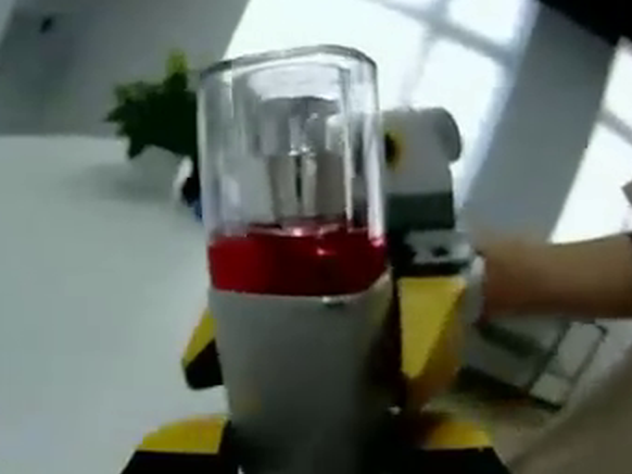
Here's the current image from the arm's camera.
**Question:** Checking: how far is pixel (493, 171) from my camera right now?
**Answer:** Around 2.076 m

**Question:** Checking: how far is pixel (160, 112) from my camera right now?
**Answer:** Around 0.915 m

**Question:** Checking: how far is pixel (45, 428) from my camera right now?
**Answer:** Around 0.247 m

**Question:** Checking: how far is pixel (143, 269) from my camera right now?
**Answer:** Around 0.589 m

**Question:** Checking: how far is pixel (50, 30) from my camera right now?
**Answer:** Around 2.209 m

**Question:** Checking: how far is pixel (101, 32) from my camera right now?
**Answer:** Around 2.206 m

